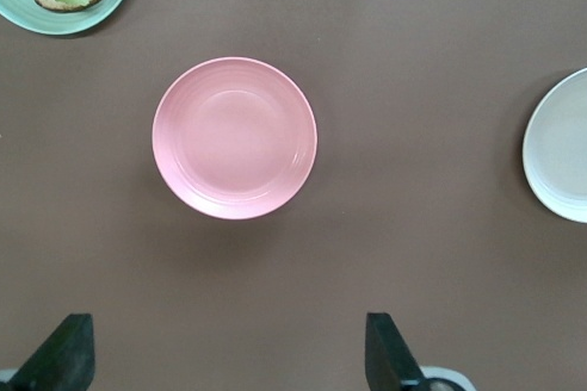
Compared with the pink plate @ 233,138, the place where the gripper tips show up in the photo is lower.
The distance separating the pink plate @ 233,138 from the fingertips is 42.1 centimetres.
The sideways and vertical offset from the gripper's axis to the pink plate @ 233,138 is 2.4 centimetres left and 3.9 centimetres up.
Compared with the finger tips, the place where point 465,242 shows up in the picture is higher.
